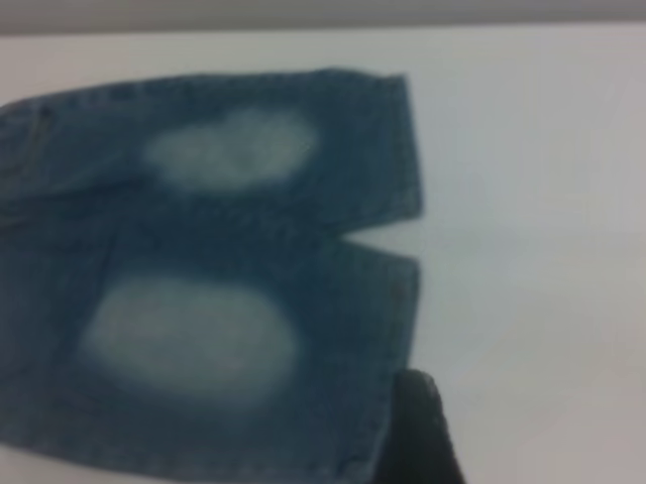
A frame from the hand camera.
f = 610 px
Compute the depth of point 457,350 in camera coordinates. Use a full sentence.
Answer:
Measured from the camera, point 457,350 is 18 inches away.
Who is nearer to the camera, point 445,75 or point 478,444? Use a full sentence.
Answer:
Comparing point 445,75 with point 478,444, the nearer to the camera is point 478,444.
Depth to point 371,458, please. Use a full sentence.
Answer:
Along the camera's viewing axis, point 371,458 is 16 inches out.
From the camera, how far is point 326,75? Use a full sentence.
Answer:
The estimated depth of point 326,75 from the camera is 25 inches.
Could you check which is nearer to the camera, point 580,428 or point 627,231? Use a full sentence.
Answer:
Looking at point 580,428 and point 627,231, what sits nearer the lens is point 580,428.
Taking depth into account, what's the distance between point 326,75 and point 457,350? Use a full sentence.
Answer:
Point 326,75 and point 457,350 sit about 13 inches from each other.
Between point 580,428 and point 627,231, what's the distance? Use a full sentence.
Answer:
Measured in 3D, the distance from point 580,428 to point 627,231 is 7 inches.
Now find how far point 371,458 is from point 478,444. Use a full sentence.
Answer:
From point 478,444 to point 371,458 it is 3 inches.
